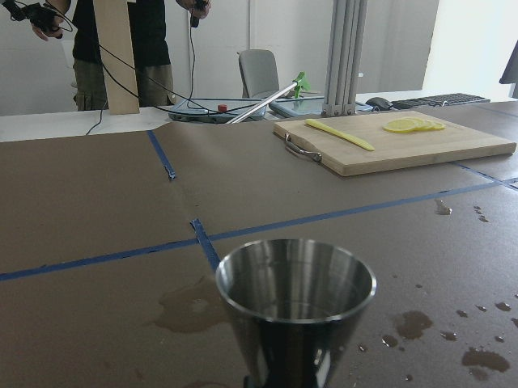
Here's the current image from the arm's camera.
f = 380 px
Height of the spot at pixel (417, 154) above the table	0.7 in
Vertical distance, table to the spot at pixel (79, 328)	0.0 in
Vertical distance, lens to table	7.7 in
